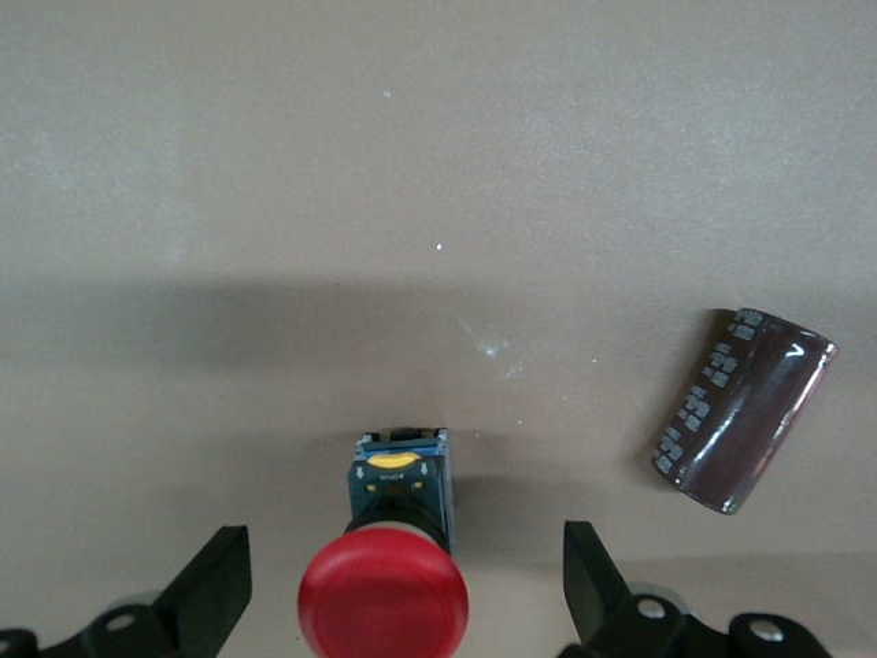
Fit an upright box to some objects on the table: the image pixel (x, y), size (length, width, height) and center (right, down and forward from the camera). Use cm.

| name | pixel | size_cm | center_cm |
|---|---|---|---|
| dark brown cylindrical capacitor | [744, 400] | [6.0, 2.6, 2.6] | [9.4, 2.5, 17.1] |

